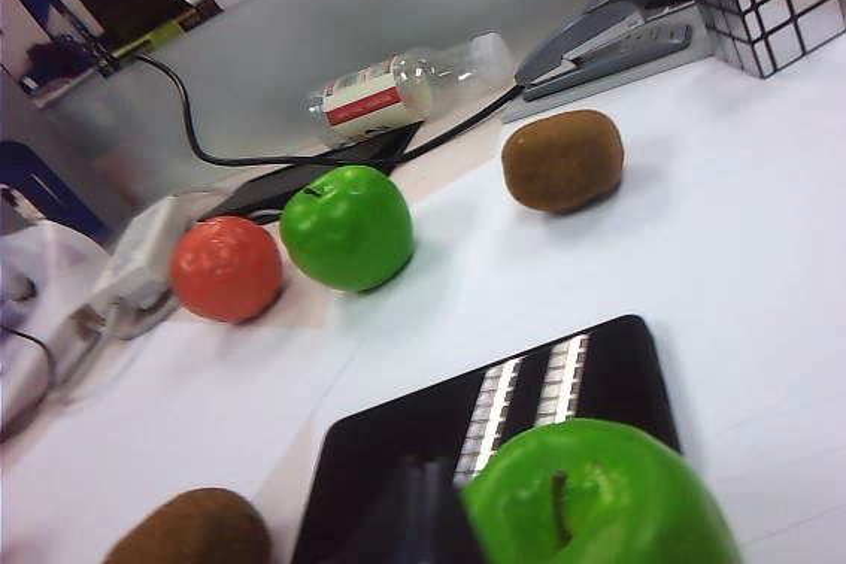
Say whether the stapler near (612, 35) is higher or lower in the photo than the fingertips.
higher

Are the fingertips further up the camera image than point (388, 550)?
yes

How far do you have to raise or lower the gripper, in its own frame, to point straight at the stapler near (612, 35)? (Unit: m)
0.072 m down

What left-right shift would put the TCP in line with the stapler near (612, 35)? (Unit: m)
0.092 m right

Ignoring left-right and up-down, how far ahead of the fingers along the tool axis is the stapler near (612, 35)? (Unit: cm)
42.6 cm

